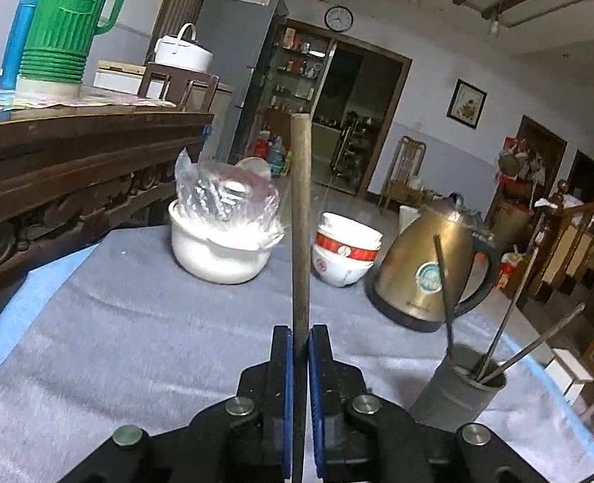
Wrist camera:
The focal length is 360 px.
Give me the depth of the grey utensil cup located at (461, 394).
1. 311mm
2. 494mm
1
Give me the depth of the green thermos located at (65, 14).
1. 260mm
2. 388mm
2
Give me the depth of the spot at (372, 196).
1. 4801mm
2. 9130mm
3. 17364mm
1
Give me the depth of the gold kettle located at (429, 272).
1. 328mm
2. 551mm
2
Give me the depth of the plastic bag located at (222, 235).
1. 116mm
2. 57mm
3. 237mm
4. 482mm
4
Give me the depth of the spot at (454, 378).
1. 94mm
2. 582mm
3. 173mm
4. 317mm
4
